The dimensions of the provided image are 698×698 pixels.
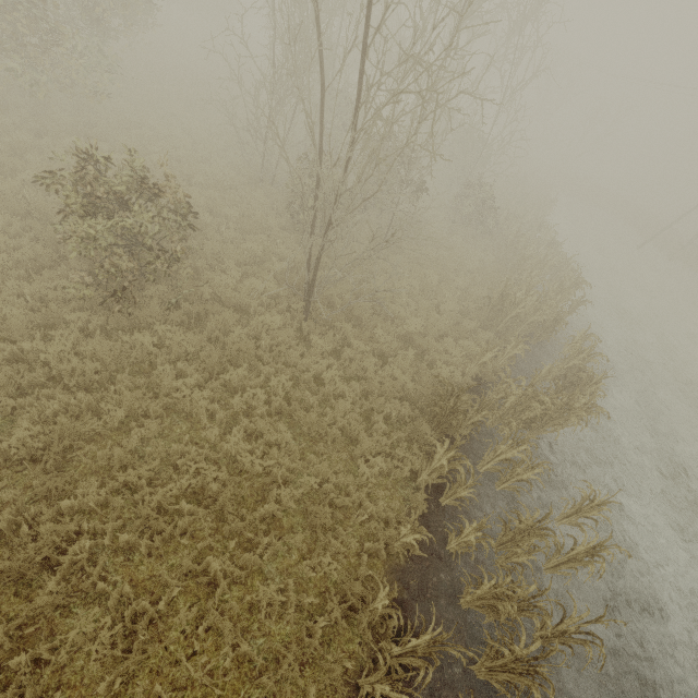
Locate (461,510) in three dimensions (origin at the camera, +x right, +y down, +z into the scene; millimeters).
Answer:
(2360, 3386, 7297)

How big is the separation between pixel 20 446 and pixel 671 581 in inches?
515

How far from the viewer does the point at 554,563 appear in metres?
6.80

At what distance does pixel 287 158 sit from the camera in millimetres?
8336

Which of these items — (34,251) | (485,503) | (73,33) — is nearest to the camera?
(485,503)

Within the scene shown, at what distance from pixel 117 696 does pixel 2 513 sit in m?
2.71

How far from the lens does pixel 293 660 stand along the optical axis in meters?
4.82

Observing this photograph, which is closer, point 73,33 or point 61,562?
point 61,562

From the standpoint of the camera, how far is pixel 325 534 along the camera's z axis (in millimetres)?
6090

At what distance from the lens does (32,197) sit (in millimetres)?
9477

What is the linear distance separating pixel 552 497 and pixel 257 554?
22.8 ft

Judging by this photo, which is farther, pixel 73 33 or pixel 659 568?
pixel 73 33

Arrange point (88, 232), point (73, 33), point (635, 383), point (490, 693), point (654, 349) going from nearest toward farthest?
point (490, 693) < point (88, 232) < point (73, 33) < point (635, 383) < point (654, 349)

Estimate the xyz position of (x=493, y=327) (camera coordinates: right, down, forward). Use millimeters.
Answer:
(5163, -760, 12469)

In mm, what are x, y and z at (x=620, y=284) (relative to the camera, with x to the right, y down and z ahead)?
(17448, -4178, 22469)

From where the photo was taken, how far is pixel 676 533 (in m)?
8.93

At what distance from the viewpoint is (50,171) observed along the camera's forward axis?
6406 mm

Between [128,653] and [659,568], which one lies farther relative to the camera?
[659,568]

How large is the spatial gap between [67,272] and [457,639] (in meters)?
10.9

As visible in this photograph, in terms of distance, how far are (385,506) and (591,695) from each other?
4366mm

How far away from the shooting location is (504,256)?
1736cm

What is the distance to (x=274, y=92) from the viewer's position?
1170cm
